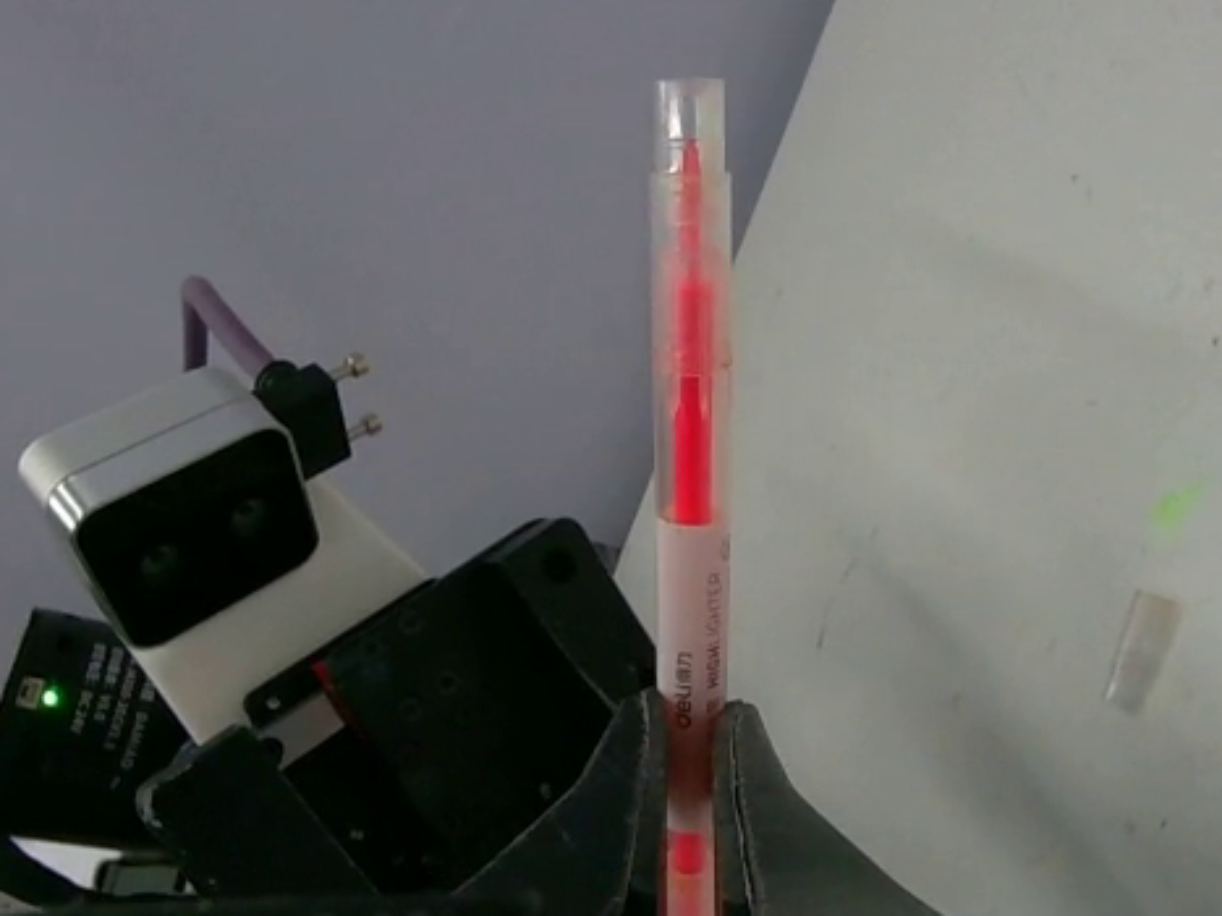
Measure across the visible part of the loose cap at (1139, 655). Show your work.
Actual size ≈ 3.4 cm
Edge pixels: (1120, 710), (1161, 597)
Size in the image = √((1161 − 1120)² + (710 − 597)²) = 120 px
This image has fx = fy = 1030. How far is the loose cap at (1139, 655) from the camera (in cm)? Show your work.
Distance = focal length × actual size ÷ size in the image = 1030 × 3.4 ÷ 120 = 29.2 cm
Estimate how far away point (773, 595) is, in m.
0.49
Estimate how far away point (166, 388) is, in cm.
19.3
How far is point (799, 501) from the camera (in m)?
0.49
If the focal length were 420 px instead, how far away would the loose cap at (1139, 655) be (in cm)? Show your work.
Distance = focal length × actual size ÷ size in the image = 420 × 3.4 ÷ 120 = 11.9 cm
